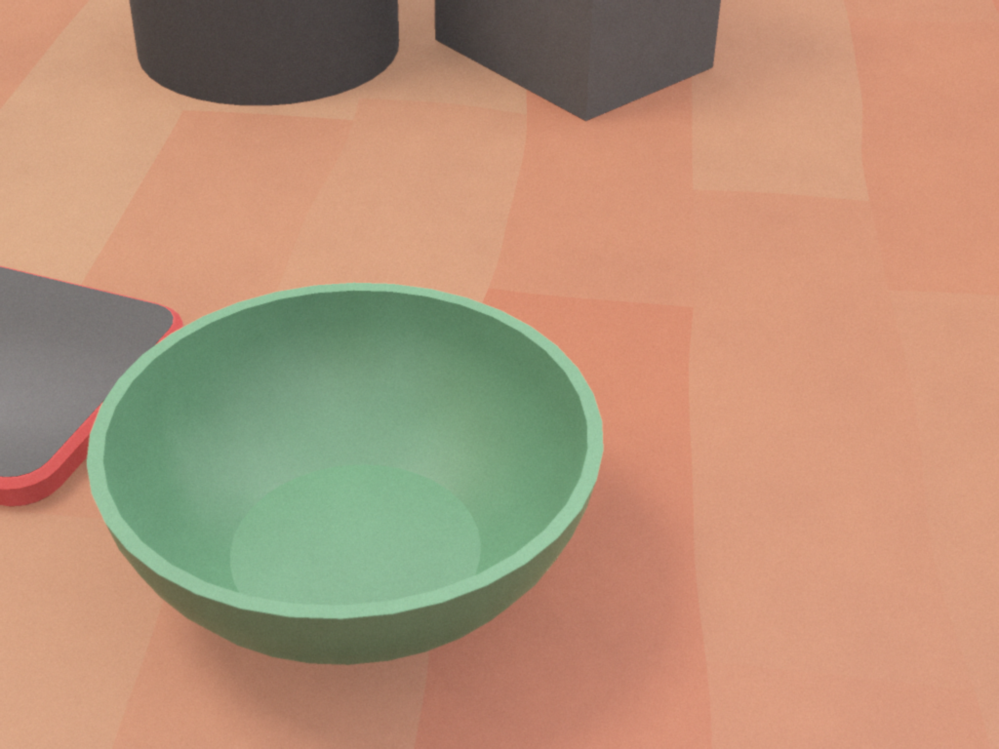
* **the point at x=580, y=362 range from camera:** 0.36 meters.
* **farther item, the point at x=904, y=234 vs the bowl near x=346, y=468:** The point at x=904, y=234.
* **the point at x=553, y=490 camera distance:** 0.29 meters.
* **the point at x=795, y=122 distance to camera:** 0.46 meters.
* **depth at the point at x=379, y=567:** 0.30 meters.
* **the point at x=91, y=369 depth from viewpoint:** 0.34 meters.
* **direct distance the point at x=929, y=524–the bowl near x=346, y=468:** 0.13 meters.
